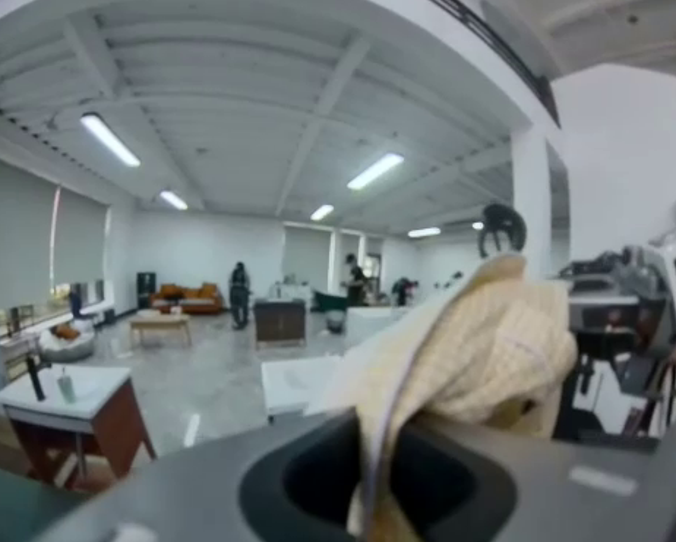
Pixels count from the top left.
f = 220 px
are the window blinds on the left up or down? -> Mostly down
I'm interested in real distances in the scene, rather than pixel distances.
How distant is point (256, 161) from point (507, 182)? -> approximately 3.92 meters
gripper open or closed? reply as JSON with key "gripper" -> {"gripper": "closed"}
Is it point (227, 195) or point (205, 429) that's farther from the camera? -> point (227, 195)
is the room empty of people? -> No, people in the background
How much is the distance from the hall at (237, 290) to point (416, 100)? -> approximately 4.12 meters
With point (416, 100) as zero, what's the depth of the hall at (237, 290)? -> approximately 2.48 meters
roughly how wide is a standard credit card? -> A standard credit card is about 85.6 mm wide along its long side.
